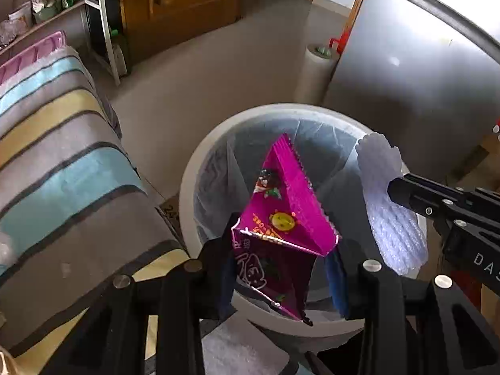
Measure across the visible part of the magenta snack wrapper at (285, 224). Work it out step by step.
Actual size ≈ 3.7 cm
Edge pixels: (244, 210), (337, 242)
Apparent size = √((337 − 244)² + (242 − 210)²) = 98 px
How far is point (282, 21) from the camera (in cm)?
162.3
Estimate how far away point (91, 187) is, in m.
0.134
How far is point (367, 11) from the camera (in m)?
0.520
